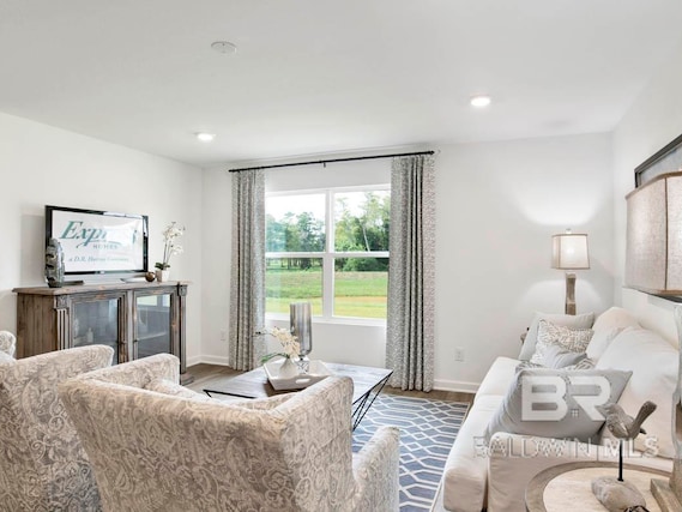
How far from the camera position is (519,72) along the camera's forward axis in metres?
2.71

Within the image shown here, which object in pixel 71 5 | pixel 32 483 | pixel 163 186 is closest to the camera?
pixel 32 483

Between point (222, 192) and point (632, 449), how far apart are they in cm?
481

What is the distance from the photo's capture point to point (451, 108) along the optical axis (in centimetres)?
337

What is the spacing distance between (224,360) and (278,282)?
1185 millimetres

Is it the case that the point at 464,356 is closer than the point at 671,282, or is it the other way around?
the point at 671,282

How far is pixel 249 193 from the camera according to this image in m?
5.16

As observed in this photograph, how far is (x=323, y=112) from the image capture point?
3.45 metres

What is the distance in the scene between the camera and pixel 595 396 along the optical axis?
1.68 m

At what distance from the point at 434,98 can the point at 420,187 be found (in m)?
1.27

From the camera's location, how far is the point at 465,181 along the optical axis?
4.32 m

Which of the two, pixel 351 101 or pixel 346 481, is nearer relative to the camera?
pixel 346 481

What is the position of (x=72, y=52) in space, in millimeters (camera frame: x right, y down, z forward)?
(-1481, -1125, 2458)

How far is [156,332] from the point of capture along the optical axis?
14.7 feet

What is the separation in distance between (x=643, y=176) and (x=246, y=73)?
266 centimetres

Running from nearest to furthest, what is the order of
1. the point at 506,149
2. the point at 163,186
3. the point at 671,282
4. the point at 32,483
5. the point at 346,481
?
the point at 671,282, the point at 346,481, the point at 32,483, the point at 506,149, the point at 163,186

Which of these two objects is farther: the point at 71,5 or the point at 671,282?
the point at 71,5

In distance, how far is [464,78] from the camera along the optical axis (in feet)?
9.23

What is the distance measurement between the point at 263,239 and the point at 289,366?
100 inches

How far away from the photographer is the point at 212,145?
451 cm

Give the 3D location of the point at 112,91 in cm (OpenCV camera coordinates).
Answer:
(-157, -112, 304)

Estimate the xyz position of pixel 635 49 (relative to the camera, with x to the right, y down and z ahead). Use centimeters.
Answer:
(162, -113, 242)

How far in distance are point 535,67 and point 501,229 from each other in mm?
1828
